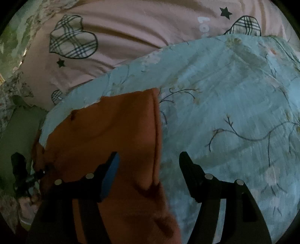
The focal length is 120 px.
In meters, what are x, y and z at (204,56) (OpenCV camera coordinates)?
(0.127, -0.152, 0.208)

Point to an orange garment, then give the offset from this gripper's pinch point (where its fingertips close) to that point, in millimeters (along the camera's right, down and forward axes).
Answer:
[116,134], offset (-57, -17, 63)

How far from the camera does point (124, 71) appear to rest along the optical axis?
0.303 meters

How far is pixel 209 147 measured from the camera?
0.448 feet

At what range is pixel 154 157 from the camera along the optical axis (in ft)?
0.472

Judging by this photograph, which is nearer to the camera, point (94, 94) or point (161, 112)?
point (161, 112)

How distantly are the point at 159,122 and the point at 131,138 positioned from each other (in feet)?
0.156

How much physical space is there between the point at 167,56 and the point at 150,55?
0.055 meters

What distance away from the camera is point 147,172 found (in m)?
0.137

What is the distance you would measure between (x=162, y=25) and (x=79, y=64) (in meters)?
0.294

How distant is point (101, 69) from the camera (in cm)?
34.2

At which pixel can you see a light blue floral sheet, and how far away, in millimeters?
(225,97), 153 millimeters

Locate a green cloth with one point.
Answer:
(21, 127)

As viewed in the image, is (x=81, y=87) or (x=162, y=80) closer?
(x=162, y=80)

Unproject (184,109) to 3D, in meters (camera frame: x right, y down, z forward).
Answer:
(0.057, -0.022, 0.176)

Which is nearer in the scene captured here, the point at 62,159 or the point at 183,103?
the point at 183,103

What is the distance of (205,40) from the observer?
22.4cm

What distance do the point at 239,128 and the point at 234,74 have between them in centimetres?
11.1

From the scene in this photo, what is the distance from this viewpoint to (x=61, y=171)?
217 mm

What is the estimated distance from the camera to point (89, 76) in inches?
14.16
